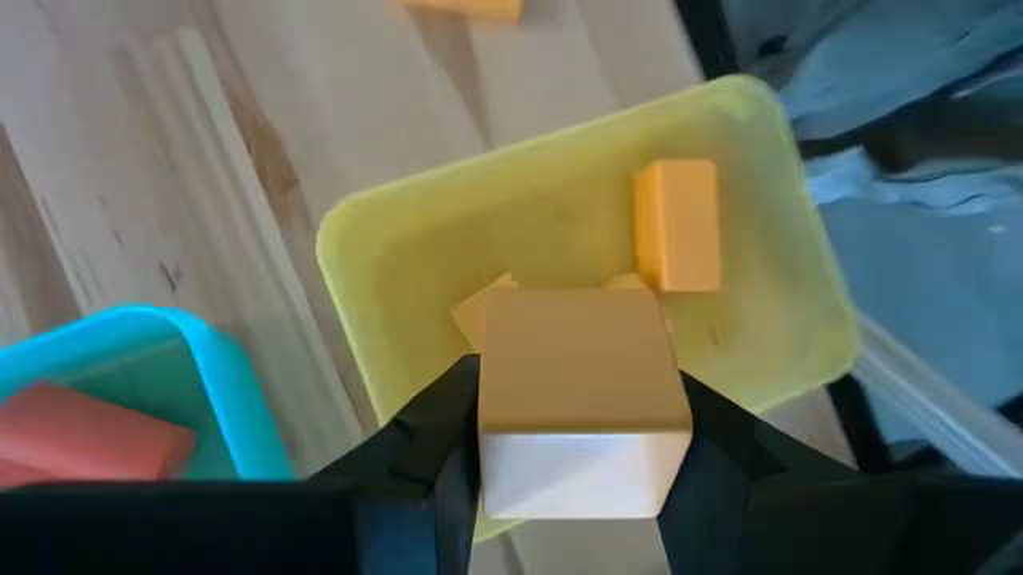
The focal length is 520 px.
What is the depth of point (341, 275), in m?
0.181
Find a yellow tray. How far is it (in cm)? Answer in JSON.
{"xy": [800, 304], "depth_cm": 23.8}
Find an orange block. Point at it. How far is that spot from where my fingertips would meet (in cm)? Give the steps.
Where the fingertips would meet: pixel (562, 382), depth ~ 11.0 cm
Orange block: pixel (579, 398), depth ~ 7.6 cm
Forward = object depth - fingertip depth = 7.6 - 11.0 = -3.4 cm
Right of the fingertips ~ -0.1 cm
Down from the fingertips ~ -0.3 cm
Total distance = sqrt(forward**2 + right**2 + down**2) = sqrt((-3.4)**2 + (-0.1)**2 + (-0.3)**2) = 3.4 cm
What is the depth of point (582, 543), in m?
0.254
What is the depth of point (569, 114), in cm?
26.4
